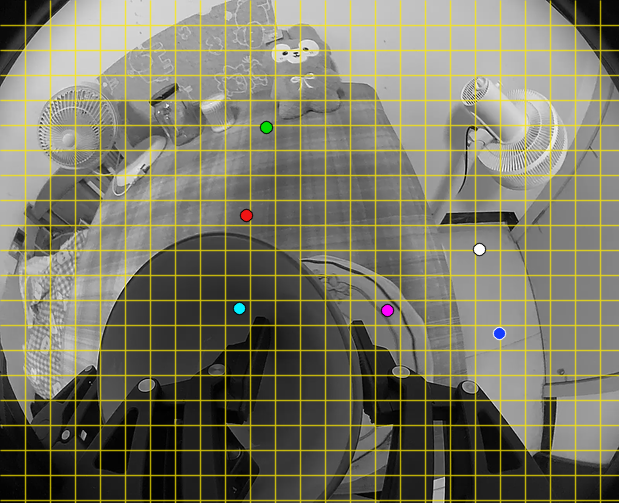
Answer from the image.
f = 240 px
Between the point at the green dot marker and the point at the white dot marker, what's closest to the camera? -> the point at the green dot marker
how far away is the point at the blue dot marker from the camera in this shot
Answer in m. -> 0.765m
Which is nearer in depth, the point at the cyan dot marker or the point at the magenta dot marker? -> the point at the cyan dot marker
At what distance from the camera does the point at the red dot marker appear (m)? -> 0.305m
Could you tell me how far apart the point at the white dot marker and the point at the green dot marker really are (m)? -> 1.071m
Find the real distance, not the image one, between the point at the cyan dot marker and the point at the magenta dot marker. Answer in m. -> 0.113m
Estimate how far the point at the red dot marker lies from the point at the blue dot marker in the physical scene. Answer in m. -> 1.093m
